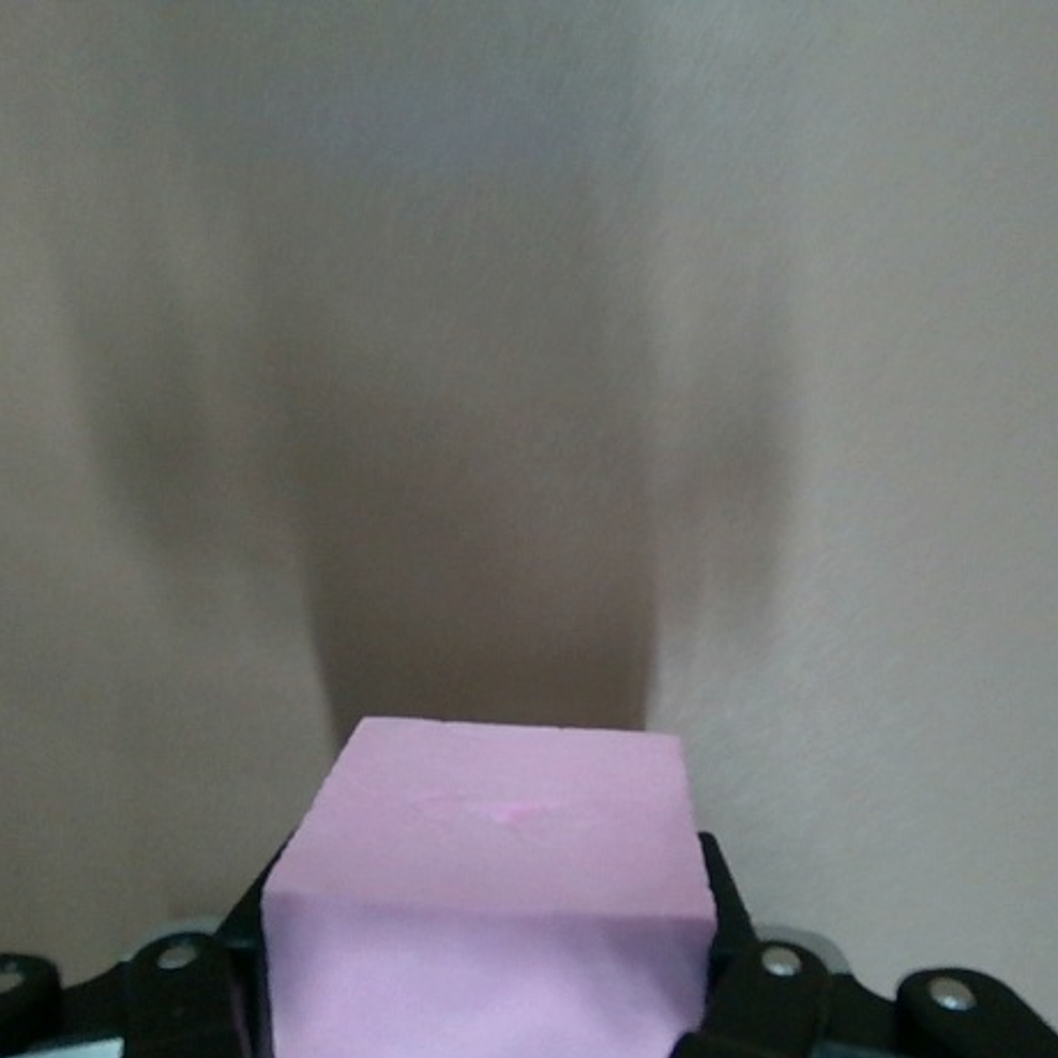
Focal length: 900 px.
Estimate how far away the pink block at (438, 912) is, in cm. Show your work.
Physical size ≈ 5.9 cm
Opposite edges: (263, 912), (713, 912)
Apparent size = 713 − 263 = 450 px
Distance from the camera = focal length × physical size ÷ apparent size = 900 × 5.9 ÷ 450 = 11.8 cm
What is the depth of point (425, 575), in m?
0.19
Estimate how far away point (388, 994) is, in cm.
11.7
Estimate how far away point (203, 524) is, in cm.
19.3
